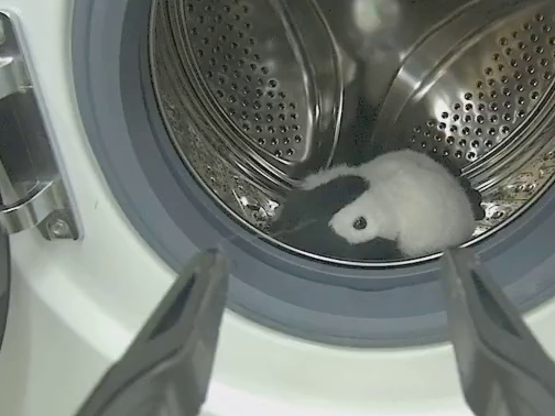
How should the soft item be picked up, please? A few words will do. Gently grasp its plush body.
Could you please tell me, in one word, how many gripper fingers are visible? Two
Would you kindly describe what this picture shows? A gripper is positioned in front of an open white front-loading washing machine, with a black and white soft toy lying in its metal drum.
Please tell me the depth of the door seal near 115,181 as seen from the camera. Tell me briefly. Close to 35.2 centimeters.
